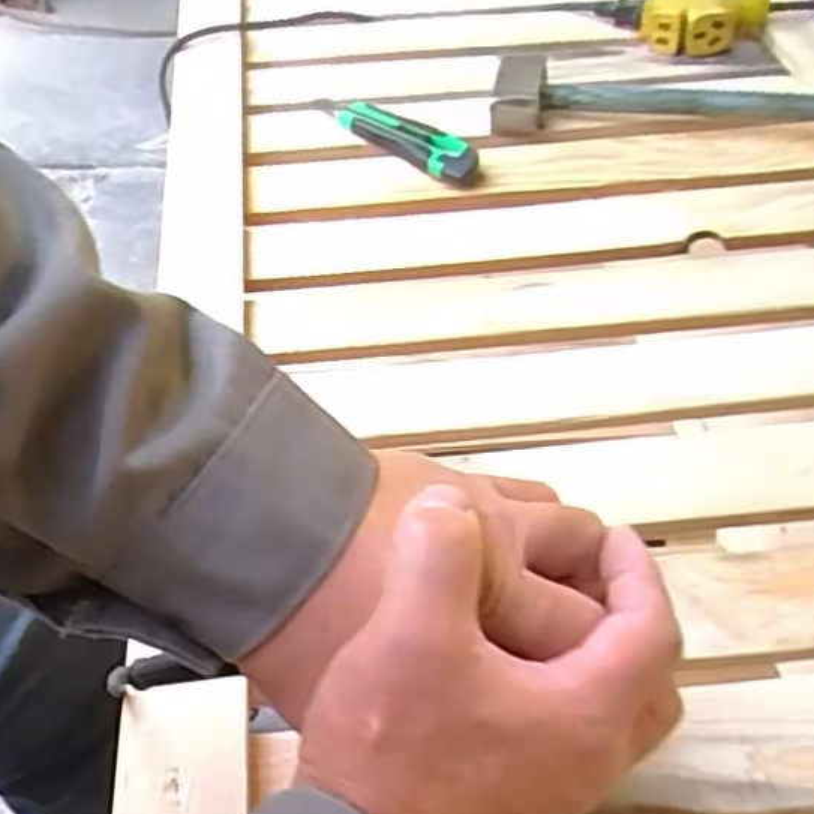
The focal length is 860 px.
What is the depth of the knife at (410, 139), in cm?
71.7
